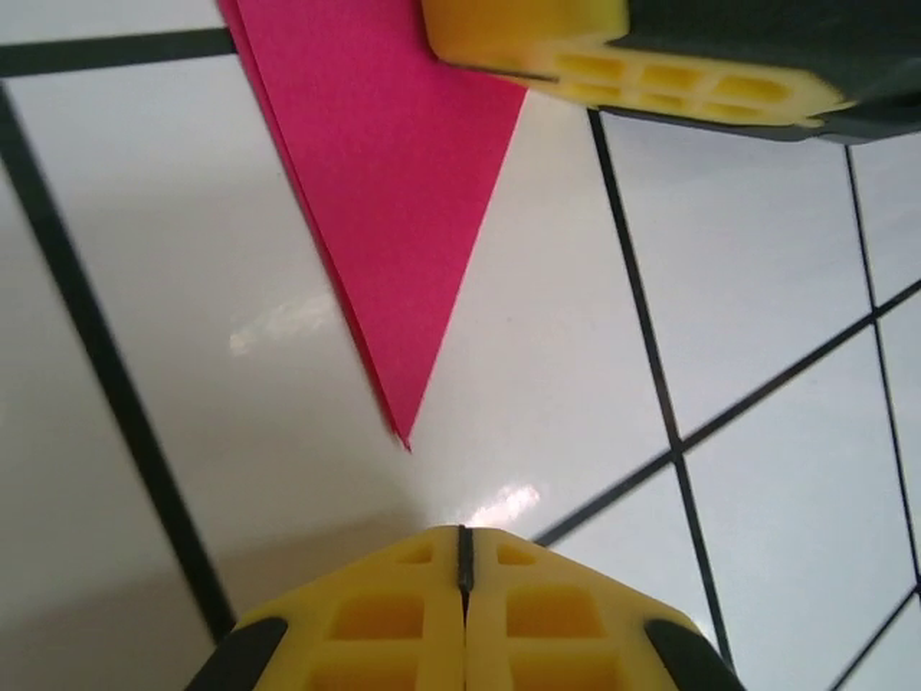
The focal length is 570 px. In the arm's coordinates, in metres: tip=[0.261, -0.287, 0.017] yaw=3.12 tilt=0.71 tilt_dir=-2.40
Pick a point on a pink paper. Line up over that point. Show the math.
Pink paper: at (392, 137)
Spot straight below the gripper: (436, 539)
Gap right in the image ≈ -0.010 m
Gap up in the image ≈ 0.071 m
Image right, in the arm's axes = (cos(yaw), sin(yaw)) = (cos(3.12), sin(3.12)) = (-1.000, 0.022)
Image up, in the arm's axes = (-sin(yaw), cos(yaw)) = (-0.022, -1.000)
Move = gap right · image right + gap up · image up = -0.010 · (-1.000, 0.022) + 0.071 · (-0.022, -1.000) = (0.008, -0.071) m
New position = tip + move = (0.261, -0.287) + (0.008, -0.071) = (0.269, -0.358) m
Distance to move = √(0.008² + (-0.071)²) = 0.071 m
Lined up to begin with (within 0.02 m)? 0.071 ≥ 0.02, so no
